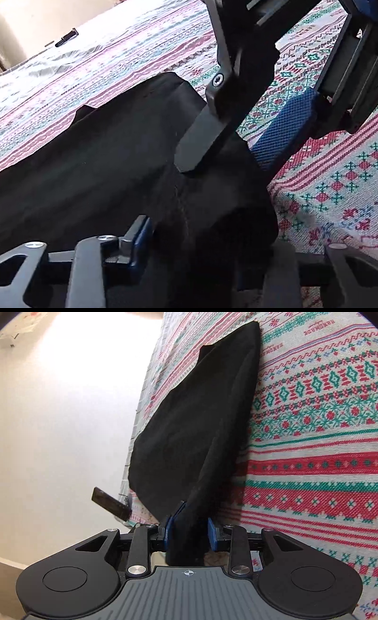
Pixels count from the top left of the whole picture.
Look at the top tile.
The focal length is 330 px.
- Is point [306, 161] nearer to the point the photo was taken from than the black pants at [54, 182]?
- Yes
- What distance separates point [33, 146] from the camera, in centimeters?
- The depth is 42.3 centimeters.
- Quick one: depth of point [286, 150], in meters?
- Its depth is about 0.149 meters.
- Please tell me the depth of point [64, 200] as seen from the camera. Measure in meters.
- That's 0.248 meters.
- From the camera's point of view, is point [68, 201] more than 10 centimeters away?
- Yes
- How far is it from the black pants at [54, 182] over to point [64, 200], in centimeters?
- Roughly 3.8 centimeters.
